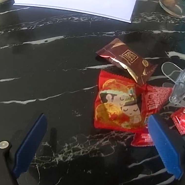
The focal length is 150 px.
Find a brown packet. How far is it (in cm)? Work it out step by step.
Position in the image: (127, 59)
Endpoints: (106, 45), (150, 76)
Size in pixels = √((150 - 106)² + (76 - 45)²) = 54 px
Real size ≈ 6.8 cm
Depth = focal length × real size / size in pixels = 150 × 6.8 / 54 = 18.9 cm
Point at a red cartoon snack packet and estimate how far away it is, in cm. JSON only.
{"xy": [117, 107], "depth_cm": 13.0}
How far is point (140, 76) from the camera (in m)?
0.168
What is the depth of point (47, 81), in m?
0.162
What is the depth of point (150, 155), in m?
0.128
